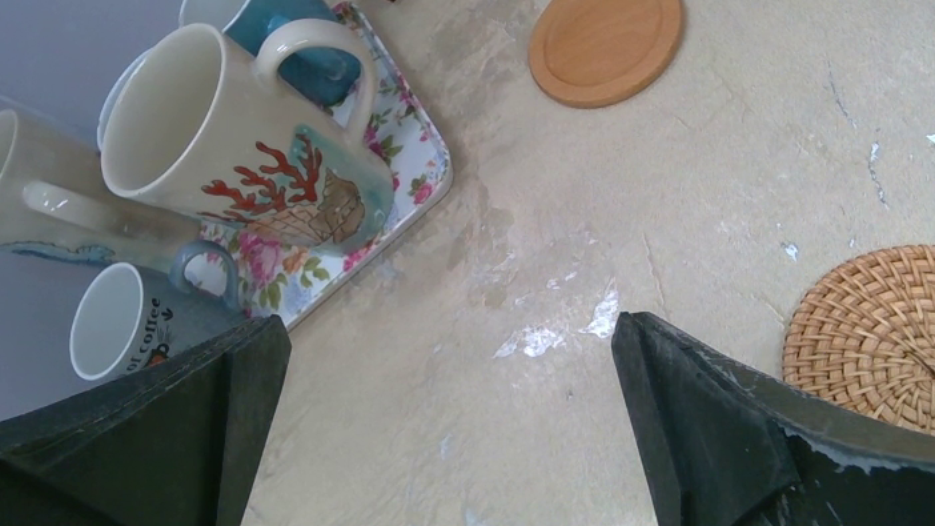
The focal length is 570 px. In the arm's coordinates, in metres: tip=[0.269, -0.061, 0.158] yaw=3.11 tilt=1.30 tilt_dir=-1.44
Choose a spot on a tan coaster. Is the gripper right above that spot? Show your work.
Tan coaster: at (911, 342)
Going straight down, the gripper lands at: (622, 394)
Error right in the image: about 0.112 m
Error up in the image: about 0.010 m
Image right, in the arm's axes = (cos(yaw), sin(yaw)) = (cos(3.11), sin(3.11)) = (-1.000, 0.032)
Image up, in the arm's axes = (-sin(yaw), cos(yaw)) = (-0.032, -1.000)
Move = error right * image right + error up * image up = 0.112 * (-1.000, 0.032) + 0.010 * (-0.032, -1.000) = (-0.112, -0.006) m
New position = tip + move = (0.269, -0.061) + (-0.112, -0.006) = (0.157, -0.067) m
Length of the move = sqrt((-0.112)^2 + (-0.006)^2) = 0.112 m
Lined up (within 0.02 m)? 0.112 >= 0.02, so no
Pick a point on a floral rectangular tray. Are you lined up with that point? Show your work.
Floral rectangular tray: at (292, 276)
Going straight down, the gripper lands at: (622, 394)
Error right in the image: about -0.219 m
Error up in the image: about 0.093 m
Image right, in the arm's axes = (cos(yaw), sin(yaw)) = (cos(3.11), sin(3.11)) = (-1.000, 0.032)
Image up, in the arm's axes = (-sin(yaw), cos(yaw)) = (-0.032, -1.000)
Move = error right * image right + error up * image up = -0.219 * (-1.000, 0.032) + 0.093 * (-0.032, -1.000) = (0.216, -0.100) m
New position = tip + move = (0.269, -0.061) + (0.216, -0.100) = (0.485, -0.161) m
Length of the move = sqrt(0.216^2 + (-0.100)^2) = 0.238 m
Lined up (within 0.02 m)? 0.238 >= 0.02, so no
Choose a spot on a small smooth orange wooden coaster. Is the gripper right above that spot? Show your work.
Small smooth orange wooden coaster: at (609, 24)
Going straight down, the gripper lands at: (622, 394)
Error right in the image: about 0.017 m, ignoring height (the point only appears left of the landing spot because of the viewpoint)
Error up in the image: about 0.201 m
Image right, in the arm's axes = (cos(yaw), sin(yaw)) = (cos(3.11), sin(3.11)) = (-1.000, 0.032)
Image up, in the arm's axes = (-sin(yaw), cos(yaw)) = (-0.032, -1.000)
Move = error right * image right + error up * image up = 0.017 * (-1.000, 0.032) + 0.201 * (-0.032, -1.000) = (-0.023, -0.200) m
New position = tip + move = (0.269, -0.061) + (-0.023, -0.200) = (0.246, -0.261) m
Length of the move = sqrt((-0.023)^2 + (-0.200)^2) = 0.201 m
Lined up (within 0.02 m)? 0.201 >= 0.02, so no
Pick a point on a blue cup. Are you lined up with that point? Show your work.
Blue cup: at (276, 3)
Going straight down, the gripper lands at: (622, 394)
Error right in the image: about -0.157 m
Error up in the image: about 0.227 m
Image right, in the arm's axes = (cos(yaw), sin(yaw)) = (cos(3.11), sin(3.11)) = (-1.000, 0.032)
Image up, in the arm's axes = (-sin(yaw), cos(yaw)) = (-0.032, -1.000)
Move = error right * image right + error up * image up = -0.157 * (-1.000, 0.032) + 0.227 * (-0.032, -1.000) = (0.150, -0.232) m
New position = tip + move = (0.269, -0.061) + (0.150, -0.232) = (0.419, -0.293) m
Length of the move = sqrt(0.150^2 + (-0.232)^2) = 0.276 m
Lined up (within 0.02 m)? 0.276 >= 0.02, so no
